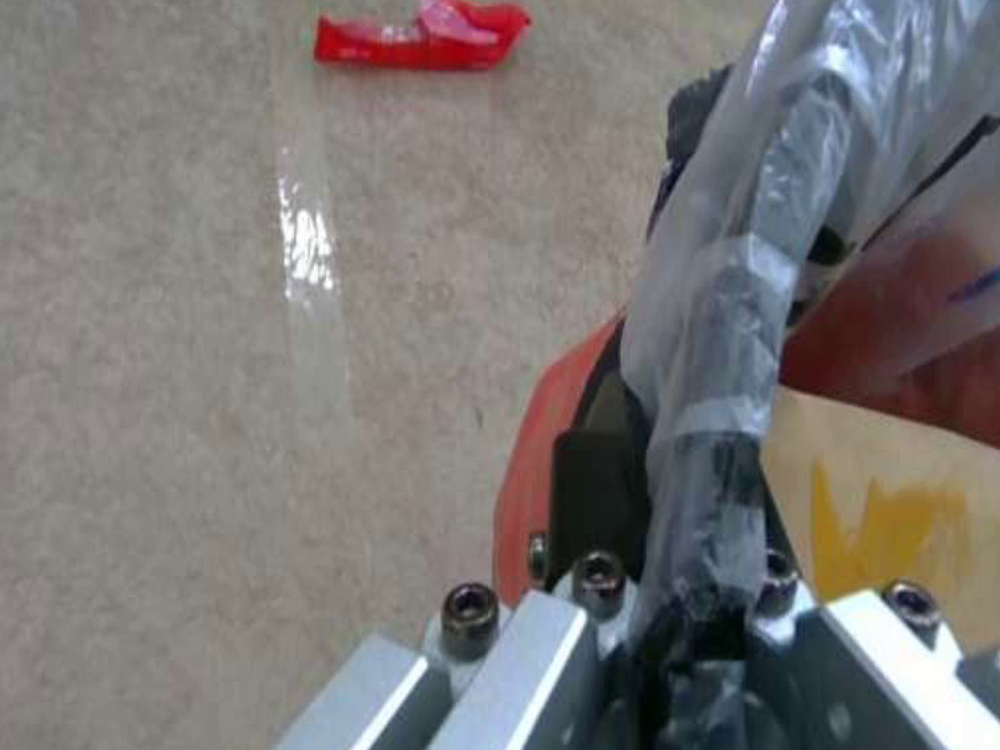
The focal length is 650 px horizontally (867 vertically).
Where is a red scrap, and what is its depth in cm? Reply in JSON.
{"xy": [420, 32], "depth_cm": 65.2}
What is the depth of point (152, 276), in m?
0.47
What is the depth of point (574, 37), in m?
0.80
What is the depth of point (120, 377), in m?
0.44
